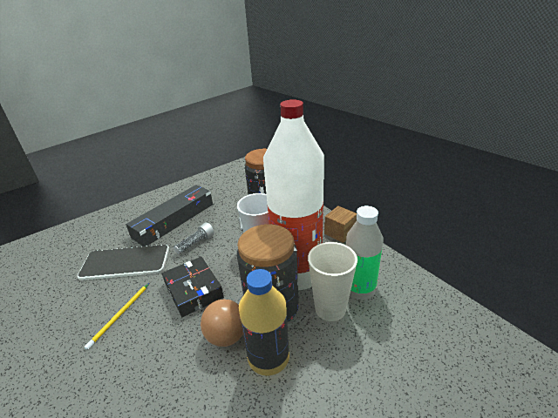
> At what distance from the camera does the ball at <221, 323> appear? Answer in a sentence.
From the lens, the ball at <221, 323> is about 50.2 centimeters away.
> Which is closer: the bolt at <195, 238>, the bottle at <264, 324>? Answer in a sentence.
Comparing the bolt at <195, 238> with the bottle at <264, 324>, the nearer to the camera is the bottle.
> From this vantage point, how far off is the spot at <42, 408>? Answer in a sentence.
Relative to the camera, the spot at <42, 408> sits at a depth of 47.7 centimeters.
